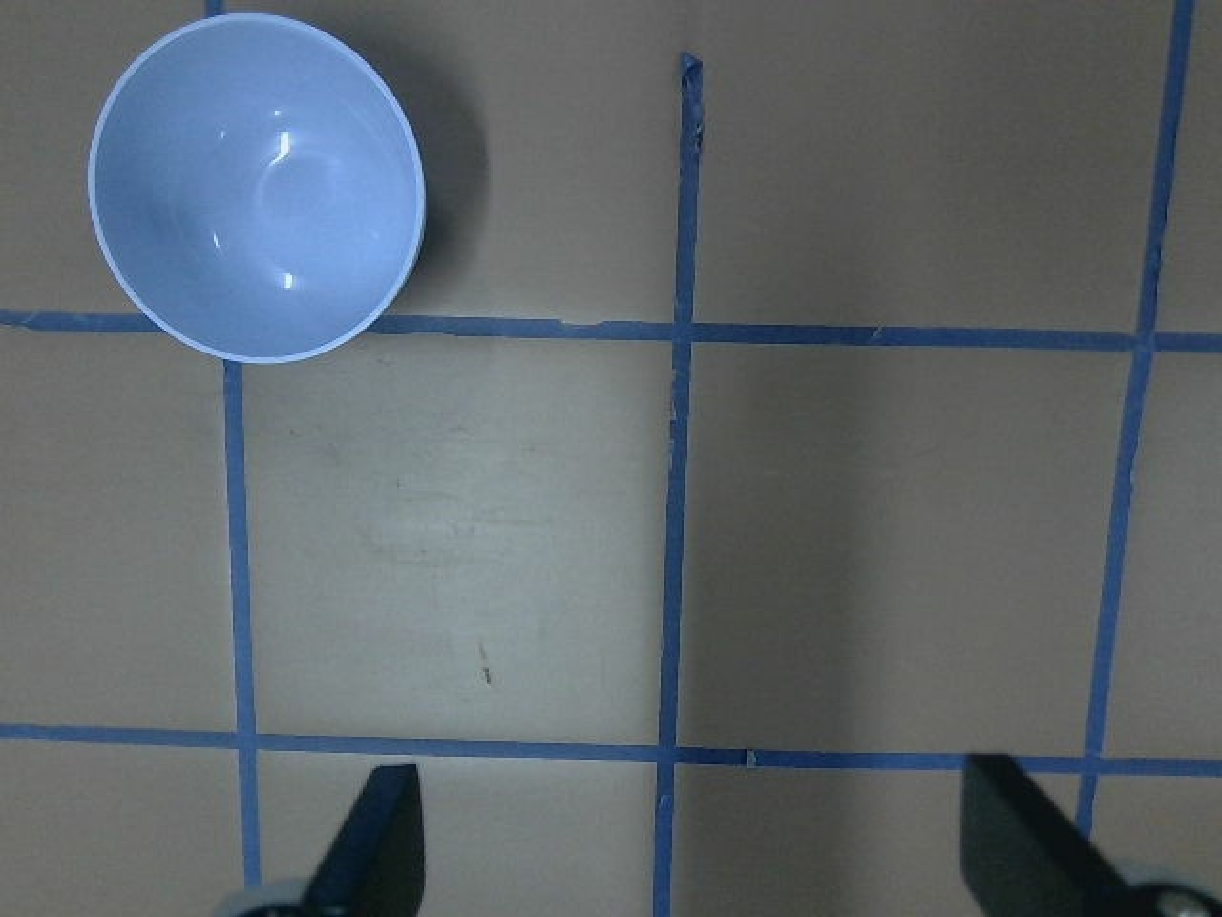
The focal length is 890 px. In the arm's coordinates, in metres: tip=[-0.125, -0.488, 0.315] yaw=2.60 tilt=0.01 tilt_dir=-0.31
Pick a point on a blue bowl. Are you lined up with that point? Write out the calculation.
Blue bowl: pixel (256, 176)
Going straight down, the gripper lands at: (652, 497)
Offset right in the image ≈ -0.196 m
Offset up in the image ≈ 0.171 m
Image right, in the arm's axes = (cos(yaw), sin(yaw)) = (cos(2.60), sin(2.60)) = (-0.857, 0.516)
Image up, in the arm's axes = (-sin(yaw), cos(yaw)) = (-0.516, -0.857)
Move = offset right × image right + offset up × image up = -0.196 × (-0.857, 0.516) + 0.171 × (-0.516, -0.857) = (0.080, -0.248) m
New position = tip + move = (-0.125, -0.488) + (0.080, -0.248) = (-0.045, -0.736) m
Distance to move = √(0.080² + (-0.248)²) = 0.261 m
Lined up (within 0.02 m)? 0.261 ≥ 0.02, so no
